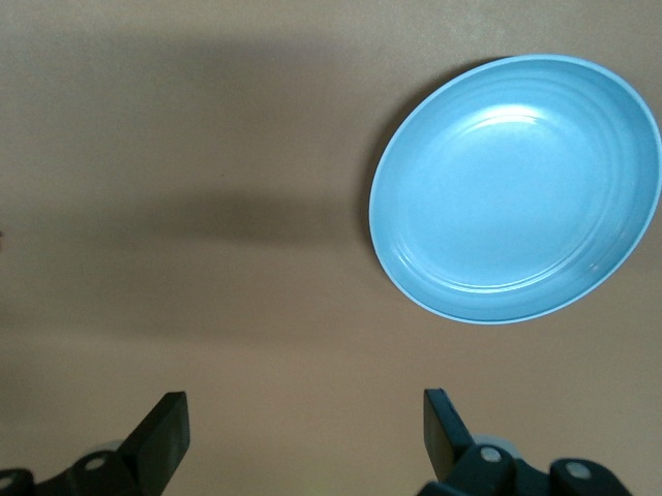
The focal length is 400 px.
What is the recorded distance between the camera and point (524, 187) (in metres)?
0.29

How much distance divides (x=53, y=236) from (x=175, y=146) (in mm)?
137

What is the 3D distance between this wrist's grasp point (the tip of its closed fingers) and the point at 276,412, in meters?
0.27

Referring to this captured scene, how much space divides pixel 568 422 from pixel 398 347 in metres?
0.20

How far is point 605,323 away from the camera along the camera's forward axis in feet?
1.14

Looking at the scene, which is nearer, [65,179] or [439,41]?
[439,41]

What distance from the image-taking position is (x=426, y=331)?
358 mm

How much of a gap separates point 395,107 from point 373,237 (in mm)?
91

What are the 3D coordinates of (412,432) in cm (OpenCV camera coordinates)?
(8.3, 19.2, 41.7)

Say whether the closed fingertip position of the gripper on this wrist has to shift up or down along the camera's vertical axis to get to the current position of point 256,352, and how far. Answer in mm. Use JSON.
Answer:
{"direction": "down", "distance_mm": 37}

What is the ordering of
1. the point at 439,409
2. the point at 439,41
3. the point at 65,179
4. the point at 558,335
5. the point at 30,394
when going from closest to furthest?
the point at 439,409 → the point at 439,41 → the point at 65,179 → the point at 558,335 → the point at 30,394

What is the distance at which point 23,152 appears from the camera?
0.30m

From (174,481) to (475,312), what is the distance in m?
0.40

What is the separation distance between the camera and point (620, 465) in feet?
1.40

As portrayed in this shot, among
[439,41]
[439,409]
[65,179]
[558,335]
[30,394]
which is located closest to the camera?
[439,409]

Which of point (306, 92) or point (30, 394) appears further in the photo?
point (30, 394)

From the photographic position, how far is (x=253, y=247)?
326mm

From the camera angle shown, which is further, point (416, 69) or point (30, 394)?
point (30, 394)

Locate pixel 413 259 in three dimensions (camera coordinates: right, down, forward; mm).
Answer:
(63, 8, 317)

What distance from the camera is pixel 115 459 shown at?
0.345 feet

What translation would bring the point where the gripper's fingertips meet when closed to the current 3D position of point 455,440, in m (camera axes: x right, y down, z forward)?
(0.046, -0.005, -0.050)

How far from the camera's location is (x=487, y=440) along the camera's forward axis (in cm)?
41.3

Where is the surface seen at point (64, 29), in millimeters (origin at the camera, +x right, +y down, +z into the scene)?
(-175, -144, 259)

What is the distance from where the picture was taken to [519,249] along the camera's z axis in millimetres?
313

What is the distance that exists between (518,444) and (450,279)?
22.8 cm

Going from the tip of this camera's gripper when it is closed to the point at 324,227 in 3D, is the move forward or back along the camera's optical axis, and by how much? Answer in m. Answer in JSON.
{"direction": "forward", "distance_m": 0.152}

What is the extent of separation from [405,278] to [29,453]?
1.559 feet
